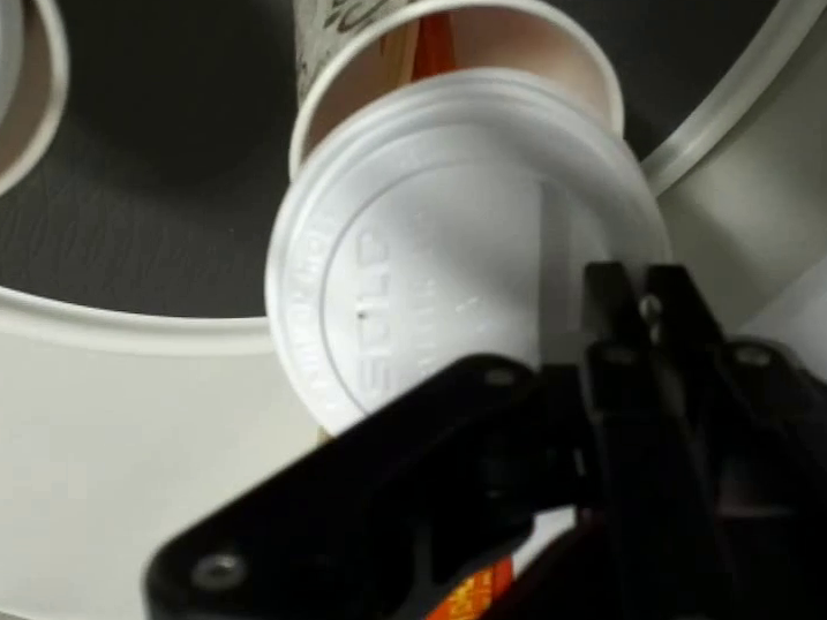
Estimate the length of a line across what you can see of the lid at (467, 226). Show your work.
True span: about 8.2 cm
Edges: (265, 294), (639, 169)
Span in pixels = sqrt((639 - 265)^2 + (294 - 169)^2) = 394 px
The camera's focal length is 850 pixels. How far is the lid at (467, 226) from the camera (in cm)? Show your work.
Distance = focal length * true span / span in pixels = 850 * 8.2 / 394 = 17.7 cm
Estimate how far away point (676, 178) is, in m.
0.387
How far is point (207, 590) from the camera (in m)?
0.082
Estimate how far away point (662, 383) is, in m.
0.123
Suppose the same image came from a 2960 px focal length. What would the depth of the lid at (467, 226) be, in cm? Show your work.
Distance = focal length * true span / span in pixels = 2960 * 8.2 / 394 = 61.6 cm
